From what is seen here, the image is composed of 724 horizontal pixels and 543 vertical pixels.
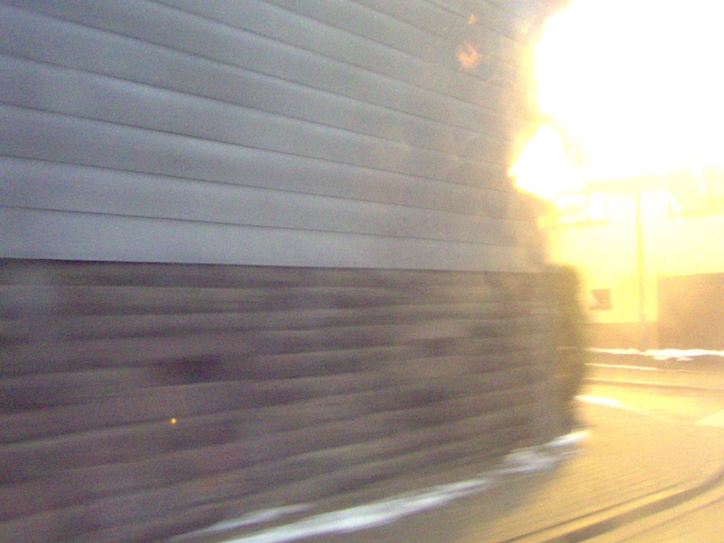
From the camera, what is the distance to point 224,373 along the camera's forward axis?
4.26 meters

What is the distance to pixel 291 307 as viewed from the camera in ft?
15.3

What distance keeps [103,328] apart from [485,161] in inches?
168

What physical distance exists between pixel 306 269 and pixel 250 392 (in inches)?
40.5

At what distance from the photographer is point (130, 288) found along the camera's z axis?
150 inches

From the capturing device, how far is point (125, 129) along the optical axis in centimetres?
383

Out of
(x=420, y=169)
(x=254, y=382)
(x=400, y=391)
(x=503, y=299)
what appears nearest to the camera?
(x=254, y=382)

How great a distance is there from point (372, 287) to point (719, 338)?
19.6 m

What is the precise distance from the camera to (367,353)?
205 inches

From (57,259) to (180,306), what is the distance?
0.82 m

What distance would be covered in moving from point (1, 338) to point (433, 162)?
3.98 meters

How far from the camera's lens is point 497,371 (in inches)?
253

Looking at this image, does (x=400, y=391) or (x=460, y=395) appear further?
(x=460, y=395)

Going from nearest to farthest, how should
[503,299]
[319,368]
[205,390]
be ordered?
[205,390], [319,368], [503,299]

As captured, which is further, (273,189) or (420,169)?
(420,169)

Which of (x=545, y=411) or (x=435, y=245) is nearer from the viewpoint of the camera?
(x=435, y=245)

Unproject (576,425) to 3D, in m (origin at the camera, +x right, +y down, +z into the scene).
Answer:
(2.64, 1.84, 7.69)

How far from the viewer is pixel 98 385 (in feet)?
11.8

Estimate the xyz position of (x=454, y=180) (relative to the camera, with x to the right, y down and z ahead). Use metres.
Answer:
(0.90, -0.85, 6.15)

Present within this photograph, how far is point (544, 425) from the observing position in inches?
276

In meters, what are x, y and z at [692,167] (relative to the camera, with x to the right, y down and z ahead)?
(10.85, -3.28, 21.23)

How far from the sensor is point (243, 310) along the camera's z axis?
438 centimetres

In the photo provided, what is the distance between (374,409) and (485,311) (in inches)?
72.2
